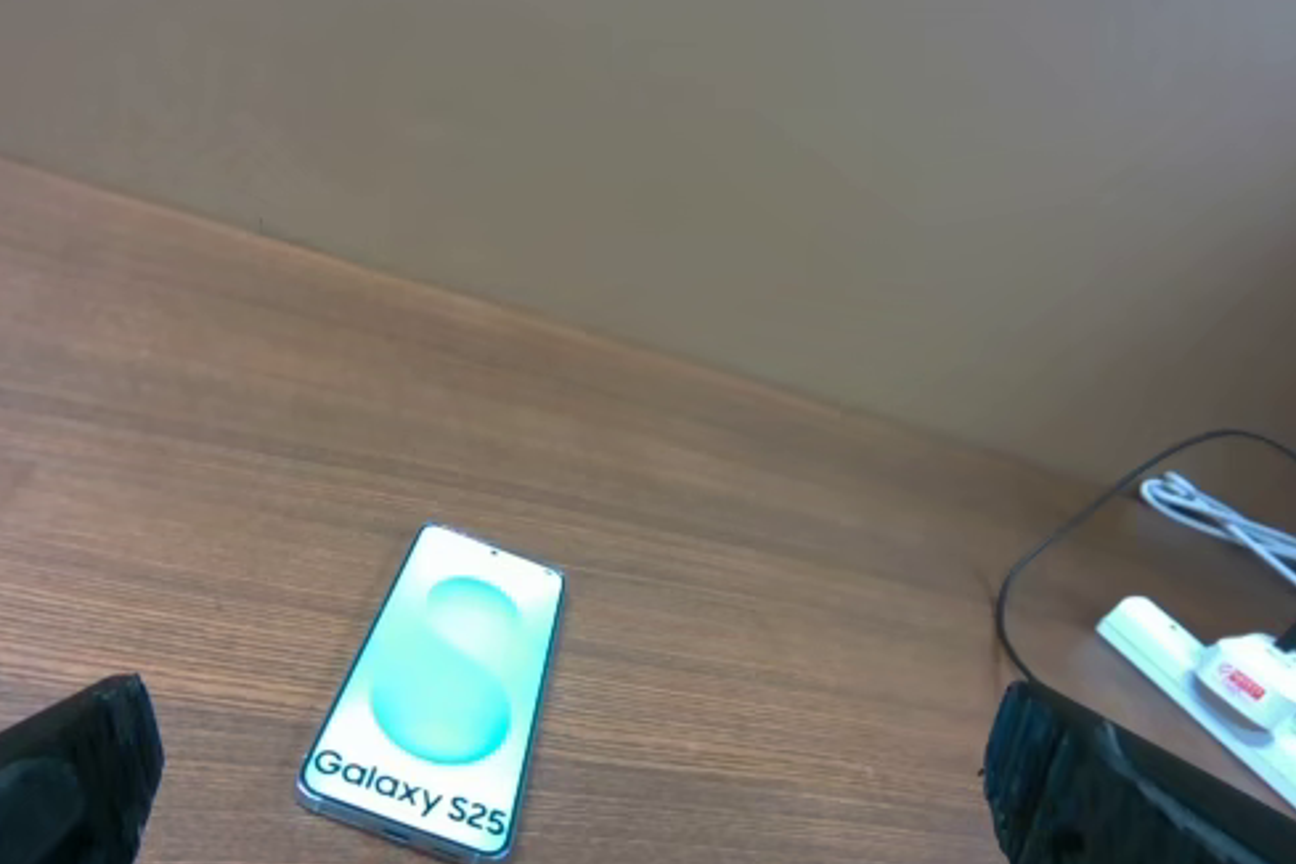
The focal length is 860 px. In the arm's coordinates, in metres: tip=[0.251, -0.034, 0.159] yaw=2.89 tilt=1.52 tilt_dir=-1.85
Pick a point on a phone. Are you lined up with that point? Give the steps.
Phone: pixel (412, 772)
Spot straight below the gripper: below the picture
Gap right in the picture: about 0.008 m
Gap up in the picture: about 0.119 m
Picture right, in the arm's axes = (cos(yaw), sin(yaw)) = (cos(2.89), sin(2.89)) = (-0.969, 0.249)
Picture up, in the arm's axes = (-sin(yaw), cos(yaw)) = (-0.249, -0.969)
Move = gap right * picture right + gap up * picture up = 0.008 * (-0.969, 0.249) + 0.119 * (-0.249, -0.969) = (-0.037, -0.113) m
Target = tip + move = (0.251, -0.034) + (-0.037, -0.113) = (0.214, -0.147) m
Length of the move = sqrt((-0.037)^2 + (-0.113)^2) = 0.119 m
Lined up (within 0.02 m)? 0.119 >= 0.02, so no
